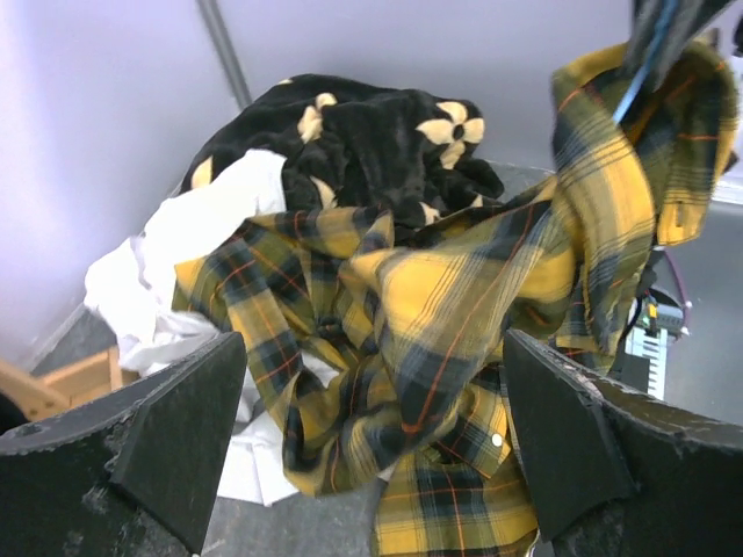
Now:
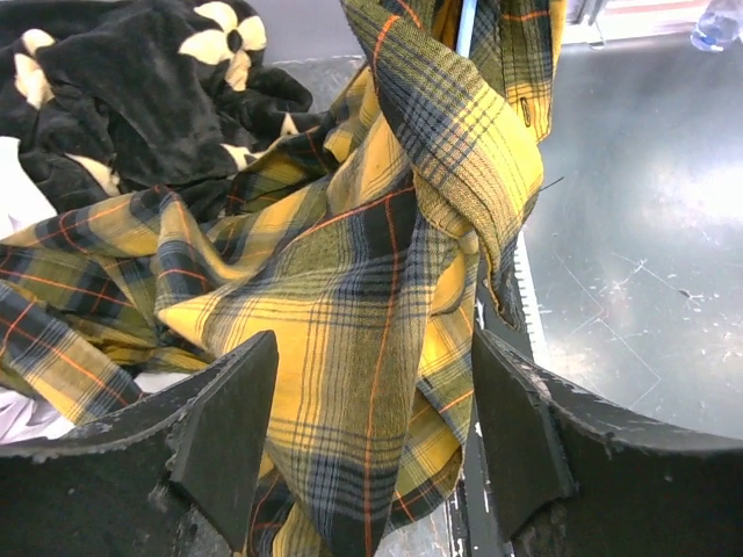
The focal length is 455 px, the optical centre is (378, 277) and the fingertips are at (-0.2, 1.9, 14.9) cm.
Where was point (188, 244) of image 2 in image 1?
[385, 239]
